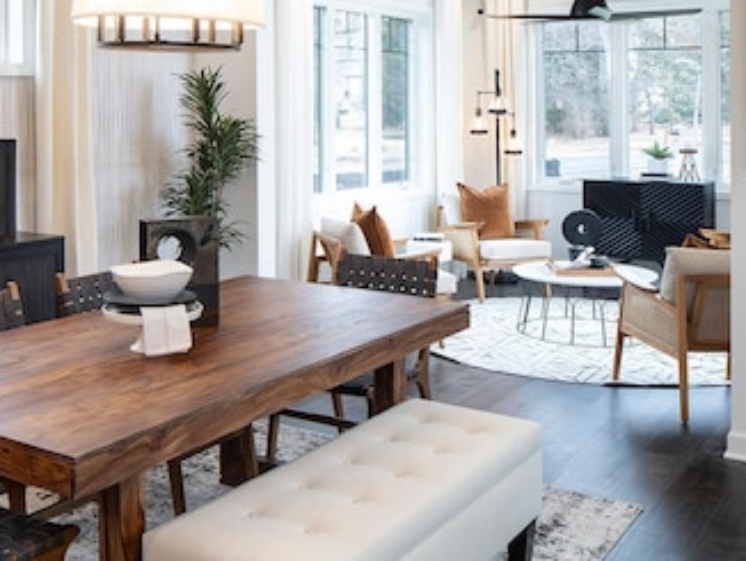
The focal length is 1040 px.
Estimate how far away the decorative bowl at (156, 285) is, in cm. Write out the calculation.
Endpoints: (110, 274), (193, 274)
True span ≈ 24.9 cm
Span in the image = 193 - 110 = 83 px
Depth = focal length * true span / span in the image = 1040 * 24.9 / 83 = 312.0 cm
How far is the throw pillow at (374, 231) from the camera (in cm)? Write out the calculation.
Endpoints: (364, 210), (389, 257)
True span ≈ 35.2 cm
Span in the image = sqrt((389 - 364)^2 + (257 - 210)^2) = 53 px
Depth = focal length * true span / span in the image = 1040 * 35.2 / 53 = 690.7 cm
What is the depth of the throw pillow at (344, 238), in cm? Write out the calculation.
Endpoints: (320, 219), (369, 253)
True span ≈ 37.3 cm
Span in the image = sqrt((369 - 320)^2 + (253 - 219)^2) = 60 px
Depth = focal length * true span / span in the image = 1040 * 37.3 / 60 = 646.5 cm
